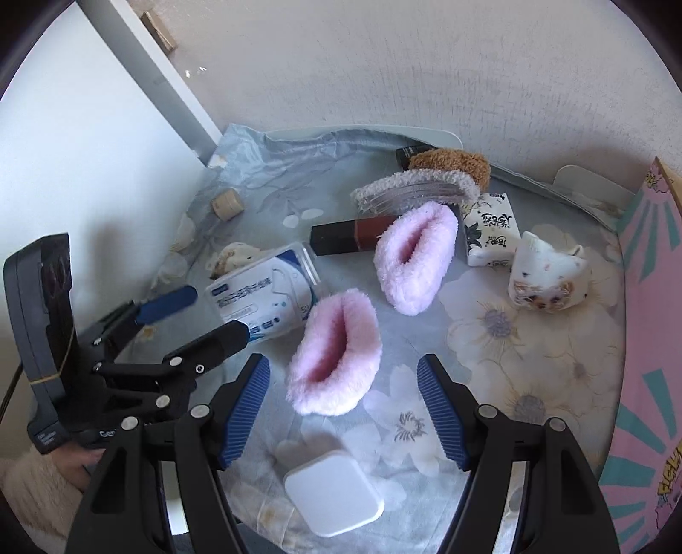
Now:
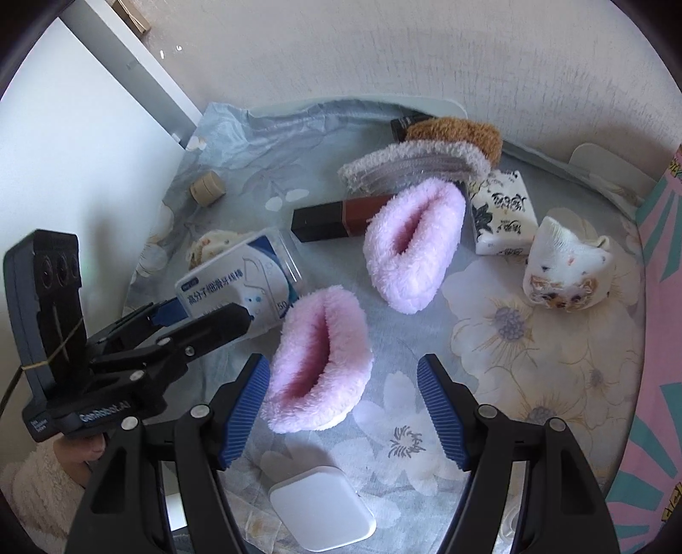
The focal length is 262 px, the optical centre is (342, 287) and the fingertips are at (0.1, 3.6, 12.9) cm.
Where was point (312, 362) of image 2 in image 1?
[332, 352]
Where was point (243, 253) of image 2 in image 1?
[271, 264]
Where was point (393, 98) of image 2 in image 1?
[398, 129]
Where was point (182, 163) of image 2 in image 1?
[204, 178]
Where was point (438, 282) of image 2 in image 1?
[436, 288]
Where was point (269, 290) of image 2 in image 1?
[294, 296]
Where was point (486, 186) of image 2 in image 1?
[477, 207]
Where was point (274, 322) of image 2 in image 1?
[297, 323]
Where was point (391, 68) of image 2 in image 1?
[397, 102]
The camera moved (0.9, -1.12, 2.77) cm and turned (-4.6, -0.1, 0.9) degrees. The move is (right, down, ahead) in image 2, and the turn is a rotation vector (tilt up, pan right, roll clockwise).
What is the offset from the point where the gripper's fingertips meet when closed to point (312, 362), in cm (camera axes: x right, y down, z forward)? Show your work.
Same point in image 1: (332, 352)
Lens distortion: small
Corrected for the turn = (332, 352) rotated by (4.6, 0.1, -0.9) degrees = (333, 330)
Parallax in y = 330 - 362 = -32 px
Pixels from centre = 330 - 287 = 43 px
Depth = (focal length × move down - pixels from centre × move ahead) / parallax = (262 × (-1.12) - 43 × 2.77) / (-32) = (-293.44 - 119.11) / (-32) = -412.55 / (-32) = 12.9 cm
Right of the camera = (x - centre x) × depth / focal length = (312 - 342) × 12.9 / 262 = -1.5 cm
Down from the camera = (y - centre y) × depth / focal length = (362 - 287) × 12.9 / 262 = 3.7 cm
Offset = (right, down, depth) - fingertips = (-1.5, 3.7, 12.9) - (0.1, 3.6, 12.9) = (-1.6, 0.1, 0.0) cm
Would the fingertips close on that exact spot? yes
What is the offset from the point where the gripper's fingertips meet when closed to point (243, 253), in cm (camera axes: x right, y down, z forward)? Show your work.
Same point in image 1: (271, 264)
Lens distortion: too large to triangulate
Depth by eye ≈ 14.8 cm
Right of the camera ≈ -6.0 cm
Down from the camera ≈ -2.0 cm
Offset = (right, down, depth) - fingertips = (-6.0, -2.0, 14.8) - (0.1, 3.6, 12.9) = (-6.1, -5.6, 1.9) cm
Would the fingertips close on that exact spot? no
